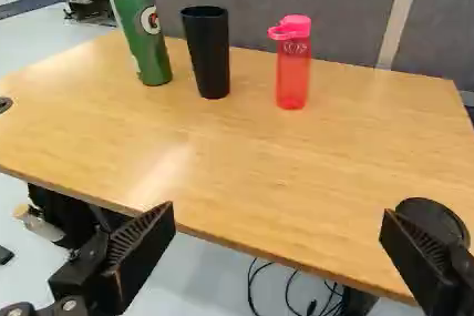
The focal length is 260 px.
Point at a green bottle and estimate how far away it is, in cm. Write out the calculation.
Pixel: (142, 34)
Endpoints: (124, 33), (159, 22)
Size in pixels = √((159 - 124)² + (33 - 22)²) = 37 px
True size ≈ 7.4 cm
Distance from the camera = focal length · true size / size in pixels = 260 · 7.4 / 37 = 52.0 cm
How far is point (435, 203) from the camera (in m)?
0.377
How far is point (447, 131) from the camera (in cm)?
52.2
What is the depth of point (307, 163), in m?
0.438
